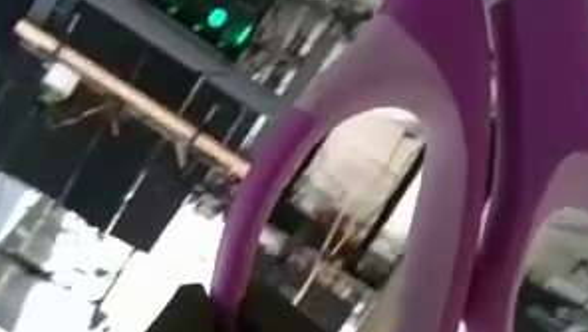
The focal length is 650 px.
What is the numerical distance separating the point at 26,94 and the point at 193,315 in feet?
10.303

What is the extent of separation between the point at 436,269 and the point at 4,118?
333.3 centimetres

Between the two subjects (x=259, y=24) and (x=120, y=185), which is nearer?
(x=259, y=24)

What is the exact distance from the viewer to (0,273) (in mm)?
3223

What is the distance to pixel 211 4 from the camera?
8.797ft

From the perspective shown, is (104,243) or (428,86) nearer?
(428,86)

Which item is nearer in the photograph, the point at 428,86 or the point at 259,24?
the point at 428,86

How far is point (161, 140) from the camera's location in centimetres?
315.5

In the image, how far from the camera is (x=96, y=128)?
312.8 centimetres

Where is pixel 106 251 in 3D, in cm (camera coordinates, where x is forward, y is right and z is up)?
(330.9, -100.1, -45.4)

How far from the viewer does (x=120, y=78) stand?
280.3 centimetres

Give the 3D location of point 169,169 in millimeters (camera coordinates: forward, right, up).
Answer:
(3201, -630, -19)

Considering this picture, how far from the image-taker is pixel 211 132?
296.3cm

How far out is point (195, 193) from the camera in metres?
3.271

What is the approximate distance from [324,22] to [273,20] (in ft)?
0.773

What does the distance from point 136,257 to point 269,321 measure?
3.371 meters

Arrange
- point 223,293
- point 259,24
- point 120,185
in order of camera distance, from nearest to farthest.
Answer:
point 223,293
point 259,24
point 120,185

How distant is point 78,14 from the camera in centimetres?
276.7

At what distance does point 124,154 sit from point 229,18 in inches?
35.71

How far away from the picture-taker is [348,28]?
3042 millimetres

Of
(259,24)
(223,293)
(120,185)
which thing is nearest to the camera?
(223,293)

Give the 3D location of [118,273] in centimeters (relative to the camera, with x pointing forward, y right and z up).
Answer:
(332.2, -94.0, -57.3)

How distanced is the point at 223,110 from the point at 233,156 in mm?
248
